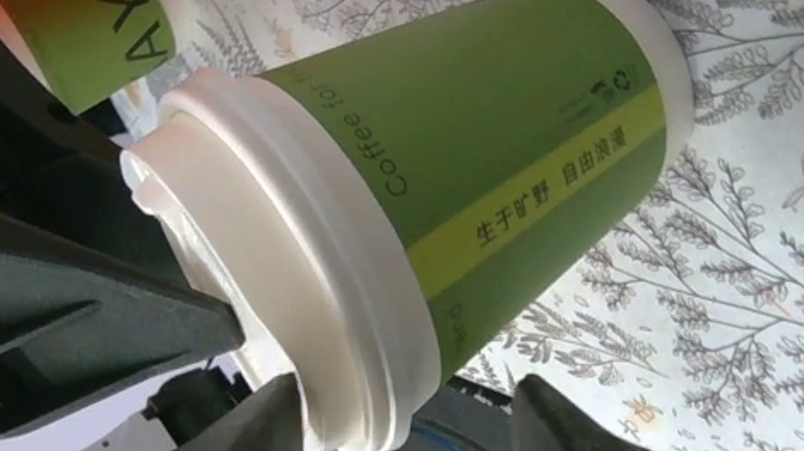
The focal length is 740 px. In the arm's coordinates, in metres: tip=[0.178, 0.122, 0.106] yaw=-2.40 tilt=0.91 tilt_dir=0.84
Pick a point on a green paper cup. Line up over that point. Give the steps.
Green paper cup: pixel (88, 23)
Going straight down, the gripper lands at: (464, 339)
Gap right in the image: about -0.344 m
Gap up in the image: about -0.118 m, after correcting for the viewing angle (in raw pixels, the point is above the landing spot)
Image right, in the arm's axes = (cos(yaw), sin(yaw)) = (cos(-2.40), sin(-2.40)) = (-0.737, -0.675)
Image up, in the arm's axes = (-sin(yaw), cos(yaw)) = (0.675, -0.737)
Move = gap right * image right + gap up * image up = -0.344 * (-0.737, -0.675) + (-0.118) * (0.675, -0.737) = (0.174, 0.319) m
New position = tip + move = (0.178, 0.122) + (0.174, 0.319) = (0.352, 0.441) m
Length of the move = sqrt(0.174^2 + 0.319^2) = 0.363 m
Lined up before moving (within 0.02 m)? 0.363 >= 0.02, so no
